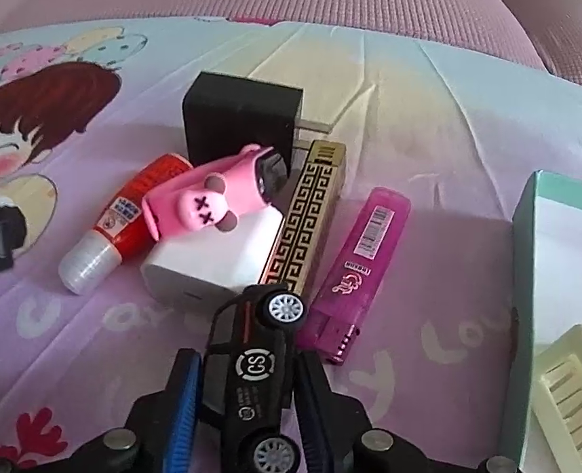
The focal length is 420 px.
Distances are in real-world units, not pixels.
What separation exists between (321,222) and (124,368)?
9.3 centimetres

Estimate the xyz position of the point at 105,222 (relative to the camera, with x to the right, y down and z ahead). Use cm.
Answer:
(-7.7, -0.6, 16.2)

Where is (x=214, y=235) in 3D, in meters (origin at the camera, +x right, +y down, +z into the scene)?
(-0.027, -0.001, 0.147)

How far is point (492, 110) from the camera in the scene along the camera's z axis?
23.7 cm

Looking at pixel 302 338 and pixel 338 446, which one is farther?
pixel 302 338

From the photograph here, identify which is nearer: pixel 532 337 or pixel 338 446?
pixel 338 446

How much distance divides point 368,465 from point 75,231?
0.544 ft

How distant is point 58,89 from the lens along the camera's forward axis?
260 mm

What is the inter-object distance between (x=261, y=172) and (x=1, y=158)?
7.29 inches

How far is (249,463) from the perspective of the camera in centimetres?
8.9

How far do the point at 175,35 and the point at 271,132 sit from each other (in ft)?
0.641

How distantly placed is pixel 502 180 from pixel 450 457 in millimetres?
140

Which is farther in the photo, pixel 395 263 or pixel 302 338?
pixel 395 263

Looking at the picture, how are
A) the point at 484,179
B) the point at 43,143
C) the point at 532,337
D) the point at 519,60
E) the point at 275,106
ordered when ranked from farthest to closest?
the point at 519,60 → the point at 43,143 → the point at 484,179 → the point at 275,106 → the point at 532,337

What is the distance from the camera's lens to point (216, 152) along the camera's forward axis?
0.630ft

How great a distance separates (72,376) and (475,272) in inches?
6.56

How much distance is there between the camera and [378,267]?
0.157 m

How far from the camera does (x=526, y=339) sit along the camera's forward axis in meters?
0.117

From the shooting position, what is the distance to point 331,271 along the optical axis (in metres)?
0.159

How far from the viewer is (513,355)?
13.4 centimetres

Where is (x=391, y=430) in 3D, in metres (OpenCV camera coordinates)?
(0.035, 0.064, 0.126)

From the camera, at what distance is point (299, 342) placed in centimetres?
14.1

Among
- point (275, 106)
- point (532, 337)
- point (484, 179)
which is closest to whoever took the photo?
point (532, 337)
